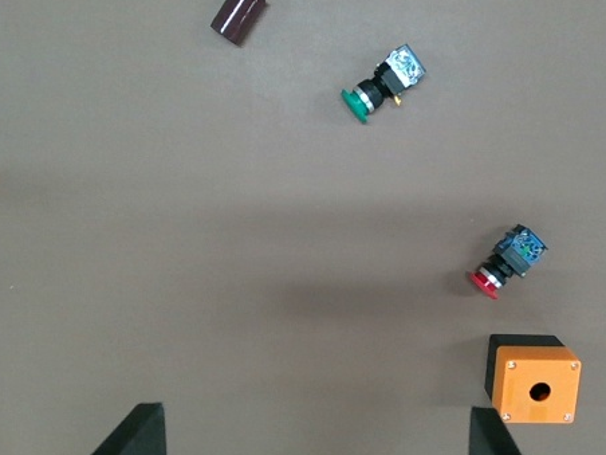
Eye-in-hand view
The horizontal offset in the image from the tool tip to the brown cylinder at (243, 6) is 90 mm to the left.
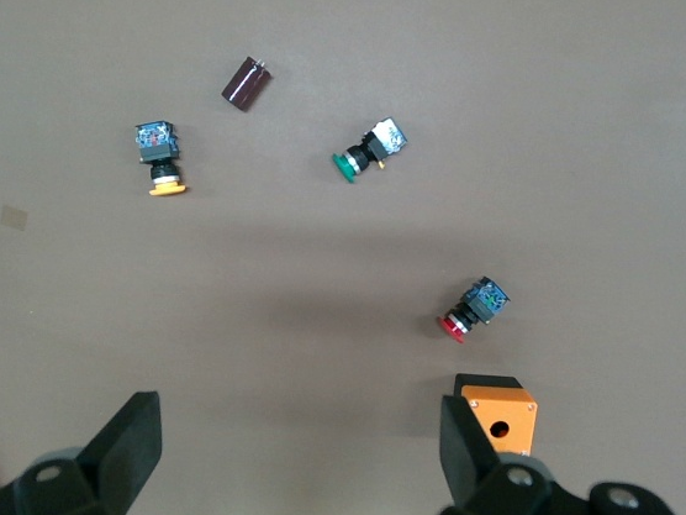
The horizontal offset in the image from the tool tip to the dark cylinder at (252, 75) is 75 mm to the left.
